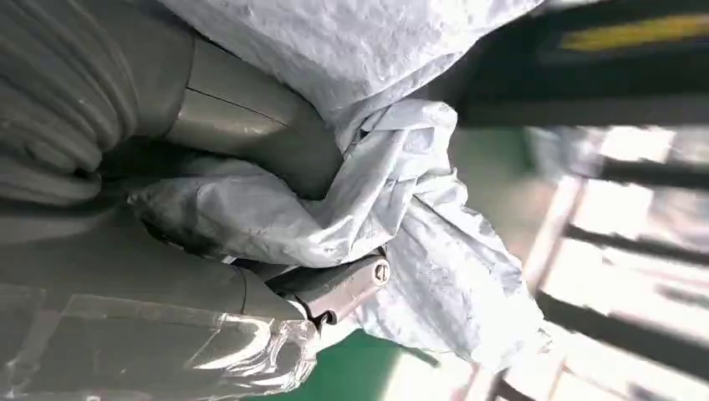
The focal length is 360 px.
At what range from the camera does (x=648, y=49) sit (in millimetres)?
298

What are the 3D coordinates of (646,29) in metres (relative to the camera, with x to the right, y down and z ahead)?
(0.251, -0.150, 0.309)

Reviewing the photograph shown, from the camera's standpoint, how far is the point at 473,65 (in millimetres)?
419

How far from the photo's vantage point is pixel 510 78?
37.5 centimetres

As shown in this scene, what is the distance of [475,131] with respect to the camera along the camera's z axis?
1.625 ft

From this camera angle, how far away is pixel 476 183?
531 mm

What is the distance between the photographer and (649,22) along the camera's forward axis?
1.020 feet

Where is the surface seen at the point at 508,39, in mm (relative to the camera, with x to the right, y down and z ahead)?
(173, -186, 407)

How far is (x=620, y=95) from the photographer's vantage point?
0.297 m

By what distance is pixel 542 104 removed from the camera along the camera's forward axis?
347 millimetres

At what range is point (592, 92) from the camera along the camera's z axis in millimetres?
311

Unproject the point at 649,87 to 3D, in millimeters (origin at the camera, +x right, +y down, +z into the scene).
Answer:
(232, -92, 282)

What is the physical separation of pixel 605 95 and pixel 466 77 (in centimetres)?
15.0
